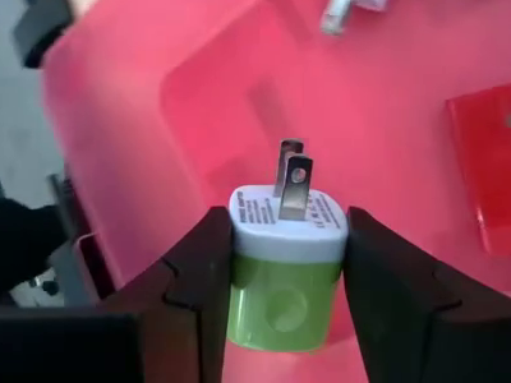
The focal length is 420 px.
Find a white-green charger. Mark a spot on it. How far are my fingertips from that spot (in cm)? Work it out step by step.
Where the fingertips would meet: pixel (289, 225), depth ~ 10.9 cm
White-green charger: pixel (289, 218), depth ~ 9.5 cm
Ahead = object depth - fingertip depth = 9.5 - 10.9 = -1.4 cm
Right of the fingertips ~ -0.1 cm
Down from the fingertips ~ -0.4 cm
Distance = sqrt(ahead**2 + right**2 + down**2) = sqrt((-1.4)**2 + (-0.1)**2 + (-0.4)**2) = 1.5 cm
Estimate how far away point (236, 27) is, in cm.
21.7
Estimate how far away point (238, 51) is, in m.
0.22
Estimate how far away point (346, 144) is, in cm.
19.4
